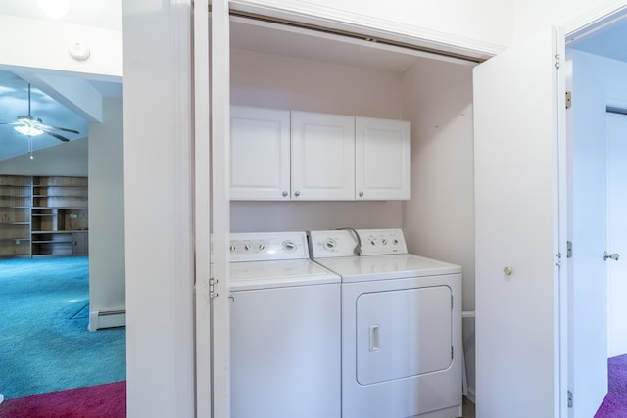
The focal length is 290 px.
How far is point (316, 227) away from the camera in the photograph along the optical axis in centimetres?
238

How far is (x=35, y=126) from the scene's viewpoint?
3658 mm

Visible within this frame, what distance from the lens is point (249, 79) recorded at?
220 centimetres

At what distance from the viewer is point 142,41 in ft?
2.27

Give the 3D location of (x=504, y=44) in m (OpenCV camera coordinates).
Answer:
(0.98, -0.85, 1.49)

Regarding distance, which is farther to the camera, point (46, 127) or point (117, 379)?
point (46, 127)

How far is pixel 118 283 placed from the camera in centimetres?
314

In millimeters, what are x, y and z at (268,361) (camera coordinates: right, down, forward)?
(-221, 757, 1434)

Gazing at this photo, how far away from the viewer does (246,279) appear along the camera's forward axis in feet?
4.86

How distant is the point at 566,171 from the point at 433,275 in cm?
82

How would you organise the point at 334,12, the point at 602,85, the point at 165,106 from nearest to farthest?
the point at 165,106, the point at 334,12, the point at 602,85

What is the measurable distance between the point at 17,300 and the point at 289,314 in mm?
4555

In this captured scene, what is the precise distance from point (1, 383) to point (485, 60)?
3801 millimetres

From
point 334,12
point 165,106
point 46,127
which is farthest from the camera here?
point 46,127

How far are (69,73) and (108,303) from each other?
2313mm

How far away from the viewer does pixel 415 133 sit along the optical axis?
2.47m

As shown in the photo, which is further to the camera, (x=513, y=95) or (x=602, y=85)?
(x=602, y=85)

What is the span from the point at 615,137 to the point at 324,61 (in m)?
2.34

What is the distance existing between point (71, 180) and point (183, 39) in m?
9.21

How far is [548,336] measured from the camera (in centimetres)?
122

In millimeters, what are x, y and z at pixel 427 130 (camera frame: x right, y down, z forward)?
(919, -631, 2330)

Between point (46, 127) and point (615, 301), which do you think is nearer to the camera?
point (615, 301)

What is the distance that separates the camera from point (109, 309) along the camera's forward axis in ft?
10.2
